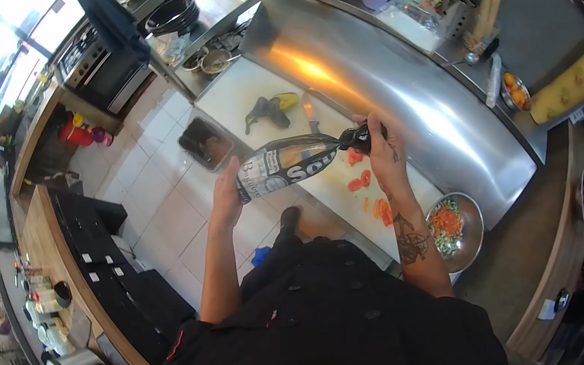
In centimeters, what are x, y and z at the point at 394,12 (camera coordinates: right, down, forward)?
(30.9, -48.9, 48.8)

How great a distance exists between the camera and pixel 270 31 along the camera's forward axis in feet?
2.507

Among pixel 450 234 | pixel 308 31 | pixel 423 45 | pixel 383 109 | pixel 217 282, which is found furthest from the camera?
pixel 383 109

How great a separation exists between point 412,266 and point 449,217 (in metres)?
0.357

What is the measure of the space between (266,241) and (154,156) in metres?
1.168

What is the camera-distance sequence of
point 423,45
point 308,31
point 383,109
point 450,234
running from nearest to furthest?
point 423,45 < point 450,234 < point 308,31 < point 383,109

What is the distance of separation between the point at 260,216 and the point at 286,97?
0.979 meters

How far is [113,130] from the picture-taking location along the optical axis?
1709 millimetres

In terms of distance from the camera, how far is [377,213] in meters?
0.687

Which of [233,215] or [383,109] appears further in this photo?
[383,109]

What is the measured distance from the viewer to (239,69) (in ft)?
2.704

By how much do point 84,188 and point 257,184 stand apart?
2.494 meters

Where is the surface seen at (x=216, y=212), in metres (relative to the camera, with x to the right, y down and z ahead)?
(-0.151, 0.061, 0.445)

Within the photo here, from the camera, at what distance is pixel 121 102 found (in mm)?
1634

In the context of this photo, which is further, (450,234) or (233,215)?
(450,234)

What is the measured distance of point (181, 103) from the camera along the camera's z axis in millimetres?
1755

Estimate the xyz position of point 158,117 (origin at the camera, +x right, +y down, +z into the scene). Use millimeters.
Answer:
(-1195, -587, 1772)

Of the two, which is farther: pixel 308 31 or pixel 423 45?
pixel 308 31

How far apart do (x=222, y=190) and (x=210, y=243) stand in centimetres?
11.3

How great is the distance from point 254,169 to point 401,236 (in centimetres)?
31.1

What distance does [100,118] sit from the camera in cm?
147.5

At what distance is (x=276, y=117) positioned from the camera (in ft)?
2.405

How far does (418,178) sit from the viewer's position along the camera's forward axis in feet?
2.249
